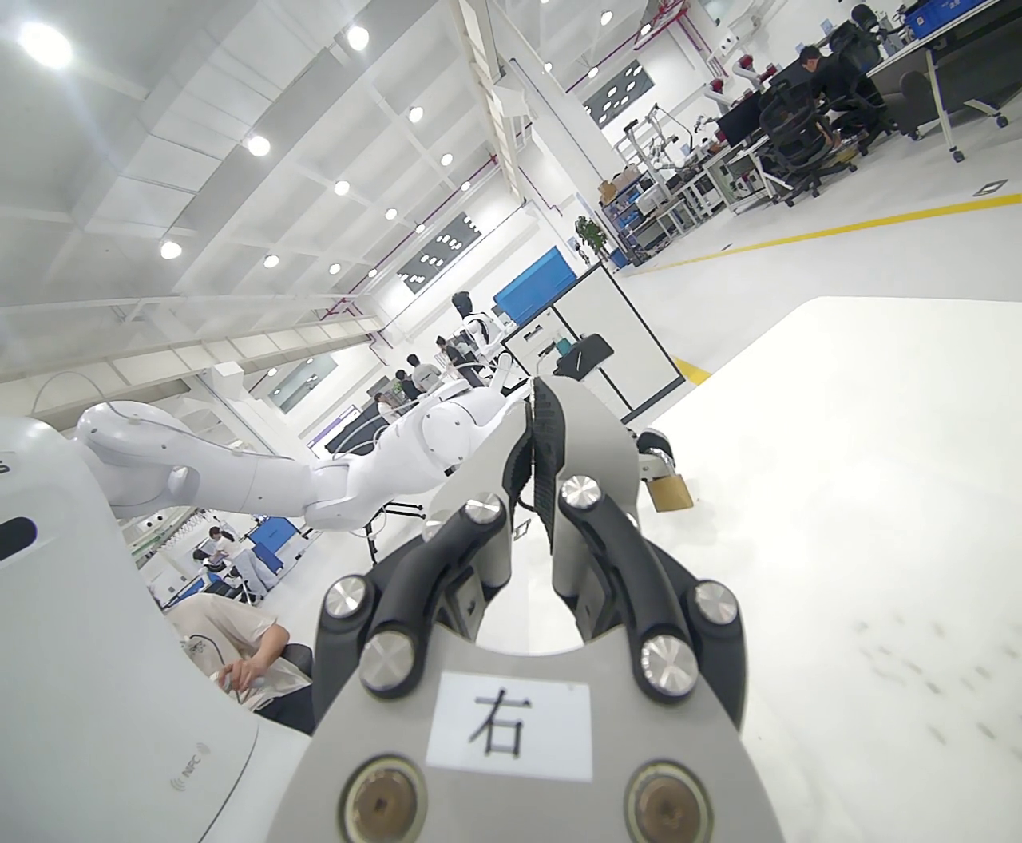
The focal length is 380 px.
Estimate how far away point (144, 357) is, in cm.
406.6
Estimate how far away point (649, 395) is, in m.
2.438
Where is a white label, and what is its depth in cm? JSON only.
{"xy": [491, 724], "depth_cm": 5.0}
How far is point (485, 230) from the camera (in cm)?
620.9
